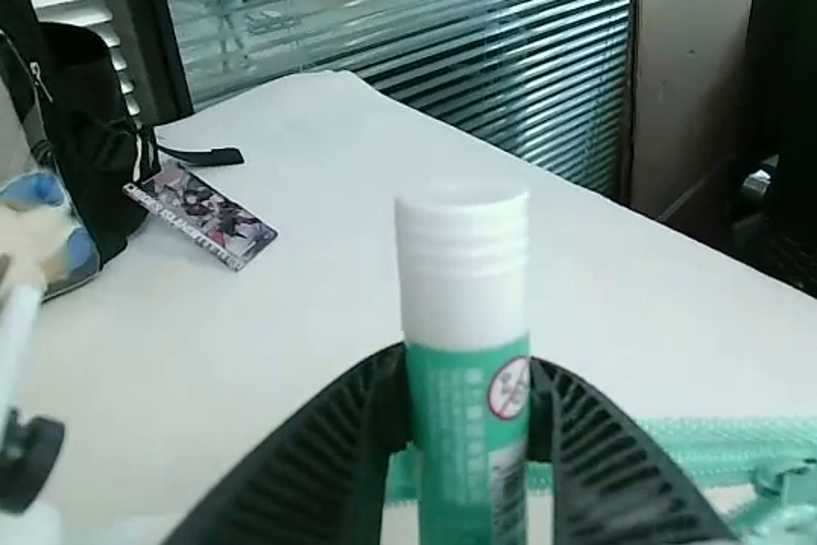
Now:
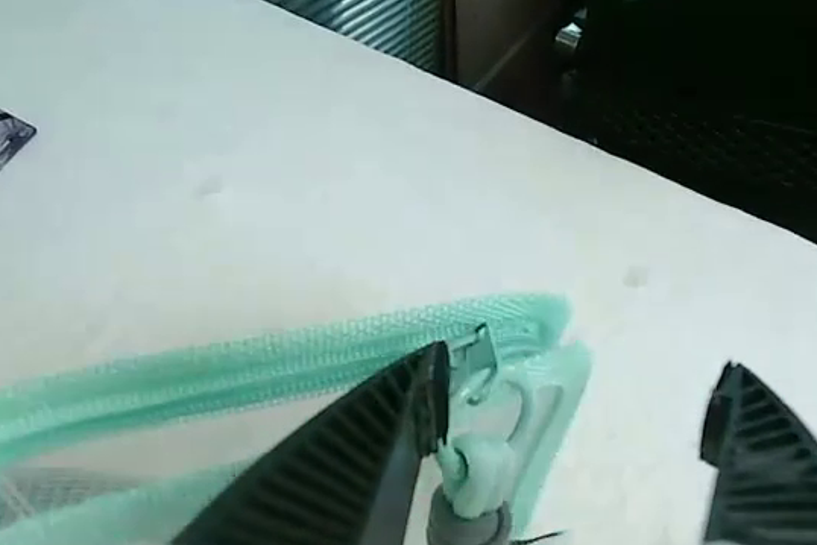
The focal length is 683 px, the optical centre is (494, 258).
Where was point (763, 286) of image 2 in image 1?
out of view
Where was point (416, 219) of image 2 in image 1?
[613, 346]
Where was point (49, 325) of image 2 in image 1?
[271, 411]
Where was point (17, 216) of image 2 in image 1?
[255, 309]
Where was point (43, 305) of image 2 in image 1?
[268, 392]
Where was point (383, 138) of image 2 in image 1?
[581, 265]
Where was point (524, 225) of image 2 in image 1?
[727, 364]
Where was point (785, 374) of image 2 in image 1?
out of view
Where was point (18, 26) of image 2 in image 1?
[271, 149]
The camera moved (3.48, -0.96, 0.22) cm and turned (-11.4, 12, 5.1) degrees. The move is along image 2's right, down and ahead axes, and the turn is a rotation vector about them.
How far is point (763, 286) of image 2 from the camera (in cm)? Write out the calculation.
Match in image 1: out of view, so can't triangulate
Depth ≈ 44.3 cm
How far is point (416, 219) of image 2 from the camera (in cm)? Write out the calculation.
Match in image 1: (613, 346)
Lens distortion: small
Corrected for the turn = (613, 346) rotated by (11.4, -12, -5.1) degrees = (469, 205)
Disparity in x = 469 - 416 = 53 px
Pixels from centre = 469 - 494 = -25 px
Depth = (focal length * move right - pixels from centre * move ahead) / disparity = (683 * 3.48 - (-25) * 0.22) / 53 = (2376.84 - (-5.5)) / 53 = 2382.34 / 53 = 44.9 cm
